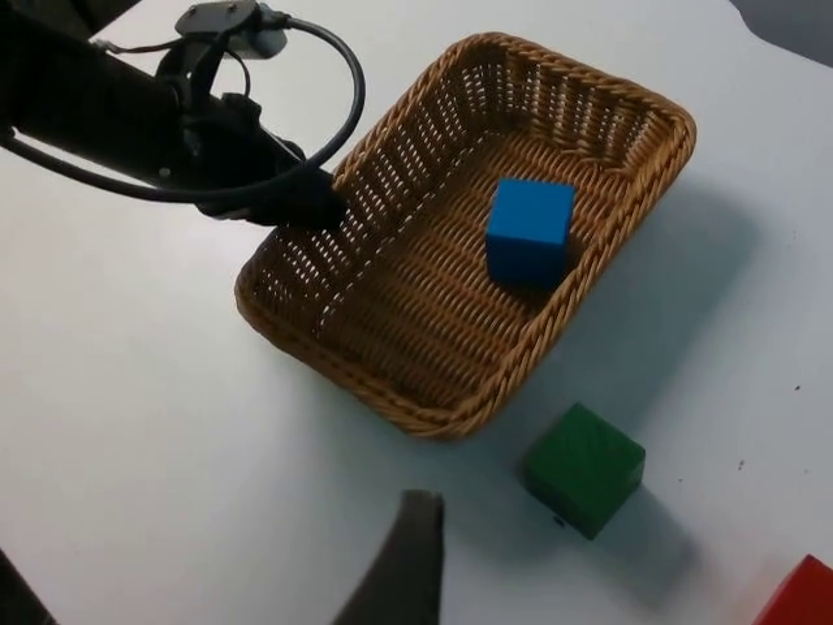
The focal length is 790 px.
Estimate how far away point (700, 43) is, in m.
0.660
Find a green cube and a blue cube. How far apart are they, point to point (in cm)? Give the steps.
Green cube: at (586, 470), depth ≈ 43.8 cm
Blue cube: at (530, 231), depth ≈ 50.9 cm
Difference across the image ≈ 14.3 cm
Depth difference = 50.9 − 43.8 = 7.1 cm
Total distance = √(difference across the image² + depth difference²) = √(14.3² + 7.1²) = 16.0 cm
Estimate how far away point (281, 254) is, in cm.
53.4
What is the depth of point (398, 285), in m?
0.574
